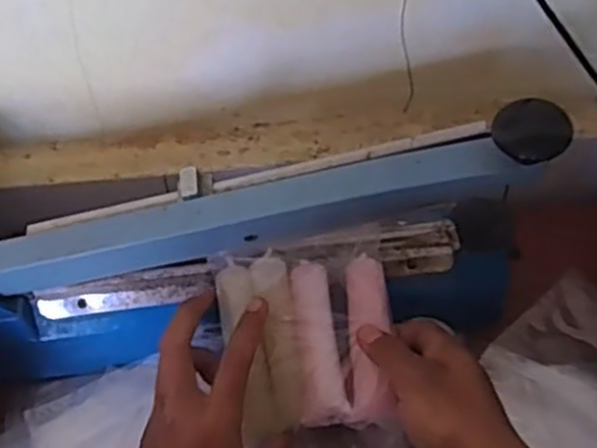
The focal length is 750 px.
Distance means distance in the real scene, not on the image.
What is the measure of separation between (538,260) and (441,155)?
30.0cm

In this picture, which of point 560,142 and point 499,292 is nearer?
point 560,142

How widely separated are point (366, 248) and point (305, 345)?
82mm

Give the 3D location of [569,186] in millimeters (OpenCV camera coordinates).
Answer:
(251, -35, 710)

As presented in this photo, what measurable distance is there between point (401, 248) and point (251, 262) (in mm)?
109

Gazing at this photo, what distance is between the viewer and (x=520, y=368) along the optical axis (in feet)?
1.866

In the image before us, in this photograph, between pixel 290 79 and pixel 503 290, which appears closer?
pixel 503 290

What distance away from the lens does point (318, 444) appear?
0.556 m

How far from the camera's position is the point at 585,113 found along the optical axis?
65.7 centimetres

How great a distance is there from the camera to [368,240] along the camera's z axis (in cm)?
53.5

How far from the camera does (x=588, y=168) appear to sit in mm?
697

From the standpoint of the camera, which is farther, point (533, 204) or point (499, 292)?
point (533, 204)

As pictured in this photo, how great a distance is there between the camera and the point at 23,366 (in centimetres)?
56.9

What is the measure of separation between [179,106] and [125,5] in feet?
0.350

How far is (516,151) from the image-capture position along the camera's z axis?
458 mm

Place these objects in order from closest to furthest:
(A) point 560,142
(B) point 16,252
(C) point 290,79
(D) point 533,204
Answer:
(A) point 560,142, (B) point 16,252, (C) point 290,79, (D) point 533,204

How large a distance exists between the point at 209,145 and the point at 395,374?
0.282 m

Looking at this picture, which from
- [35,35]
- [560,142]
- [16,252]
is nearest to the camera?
[560,142]

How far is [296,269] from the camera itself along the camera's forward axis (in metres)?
0.525

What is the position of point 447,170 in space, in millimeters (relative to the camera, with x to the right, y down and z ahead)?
(93, -33, 475)

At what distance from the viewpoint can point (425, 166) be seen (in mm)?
477

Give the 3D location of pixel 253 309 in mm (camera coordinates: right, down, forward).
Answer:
(-30, 57, 502)

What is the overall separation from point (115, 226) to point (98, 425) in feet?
0.521
